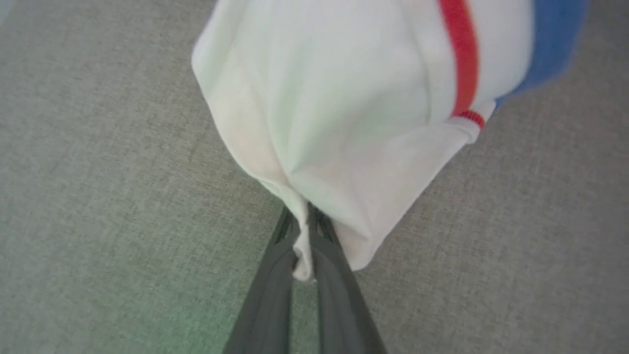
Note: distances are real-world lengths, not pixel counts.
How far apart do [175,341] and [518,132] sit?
15.6 centimetres

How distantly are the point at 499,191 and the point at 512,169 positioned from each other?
0.45 inches

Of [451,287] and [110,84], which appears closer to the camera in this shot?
[451,287]

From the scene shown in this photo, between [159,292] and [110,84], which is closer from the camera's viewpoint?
[159,292]

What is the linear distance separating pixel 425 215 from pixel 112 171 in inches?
5.03

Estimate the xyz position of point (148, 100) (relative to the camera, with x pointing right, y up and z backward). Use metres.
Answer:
(-0.073, 0.031, -0.106)

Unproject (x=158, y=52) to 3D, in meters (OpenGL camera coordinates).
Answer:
(-0.072, 0.056, -0.112)

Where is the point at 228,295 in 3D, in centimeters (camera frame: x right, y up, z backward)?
(-3.0, -4.5, -8.7)

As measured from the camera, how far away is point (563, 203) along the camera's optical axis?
0.10 metres

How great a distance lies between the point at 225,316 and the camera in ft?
0.28

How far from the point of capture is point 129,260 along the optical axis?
0.09 metres

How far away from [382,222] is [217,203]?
6.2 centimetres

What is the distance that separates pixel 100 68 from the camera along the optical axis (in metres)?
0.11

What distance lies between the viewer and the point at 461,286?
8.8 centimetres

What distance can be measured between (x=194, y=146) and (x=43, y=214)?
0.07 m

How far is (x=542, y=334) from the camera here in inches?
3.41

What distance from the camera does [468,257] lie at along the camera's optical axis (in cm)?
9.0

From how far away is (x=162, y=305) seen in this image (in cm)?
8.8

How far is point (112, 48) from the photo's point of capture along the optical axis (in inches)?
4.51

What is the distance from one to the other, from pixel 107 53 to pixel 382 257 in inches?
6.11
